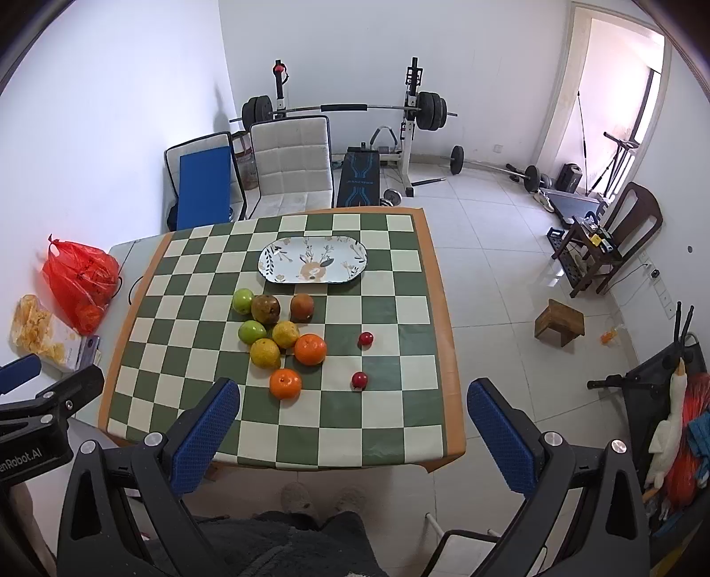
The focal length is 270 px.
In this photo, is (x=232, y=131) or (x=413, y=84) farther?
(x=232, y=131)

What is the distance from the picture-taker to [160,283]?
0.662 meters

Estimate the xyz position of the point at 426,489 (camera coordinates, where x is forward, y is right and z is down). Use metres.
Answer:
(0.928, 0.311, 0.793)

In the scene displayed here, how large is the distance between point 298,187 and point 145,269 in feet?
2.932

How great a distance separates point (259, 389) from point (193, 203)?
1076 millimetres

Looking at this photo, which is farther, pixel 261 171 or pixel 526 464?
pixel 261 171

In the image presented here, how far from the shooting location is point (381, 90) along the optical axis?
172.5 centimetres

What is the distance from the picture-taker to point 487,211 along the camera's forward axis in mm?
1958

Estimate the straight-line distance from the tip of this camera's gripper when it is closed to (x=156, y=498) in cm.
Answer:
10.2

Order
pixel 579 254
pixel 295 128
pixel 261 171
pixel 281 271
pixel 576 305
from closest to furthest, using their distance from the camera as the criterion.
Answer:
1. pixel 281 271
2. pixel 295 128
3. pixel 261 171
4. pixel 576 305
5. pixel 579 254

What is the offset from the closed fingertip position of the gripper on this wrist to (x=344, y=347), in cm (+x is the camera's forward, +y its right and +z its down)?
(43.3, -1.8, 6.0)

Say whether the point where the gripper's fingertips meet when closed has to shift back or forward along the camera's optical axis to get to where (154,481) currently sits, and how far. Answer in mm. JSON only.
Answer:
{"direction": "back", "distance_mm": 81}

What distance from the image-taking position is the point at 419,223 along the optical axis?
774 mm

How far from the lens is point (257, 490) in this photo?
3.016ft

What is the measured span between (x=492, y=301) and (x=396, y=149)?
5.080 feet

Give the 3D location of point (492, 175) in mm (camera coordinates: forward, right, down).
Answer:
(2310, 1412, -1266)

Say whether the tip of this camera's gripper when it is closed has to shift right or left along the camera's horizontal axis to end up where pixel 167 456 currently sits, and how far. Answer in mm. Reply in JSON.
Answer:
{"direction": "left", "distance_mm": 58}

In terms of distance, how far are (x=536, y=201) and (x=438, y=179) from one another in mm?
1056

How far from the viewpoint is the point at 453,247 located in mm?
1711

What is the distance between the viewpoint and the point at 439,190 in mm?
2091

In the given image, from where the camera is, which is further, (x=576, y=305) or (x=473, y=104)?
(x=473, y=104)

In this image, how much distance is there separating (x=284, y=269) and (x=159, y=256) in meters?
0.464

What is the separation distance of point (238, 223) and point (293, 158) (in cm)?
63.8

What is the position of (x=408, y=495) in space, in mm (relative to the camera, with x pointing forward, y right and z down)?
(918, 234, 808)

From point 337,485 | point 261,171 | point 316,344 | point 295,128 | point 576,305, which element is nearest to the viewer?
point 316,344

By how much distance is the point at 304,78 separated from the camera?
1612mm

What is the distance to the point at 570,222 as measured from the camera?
185.4 centimetres
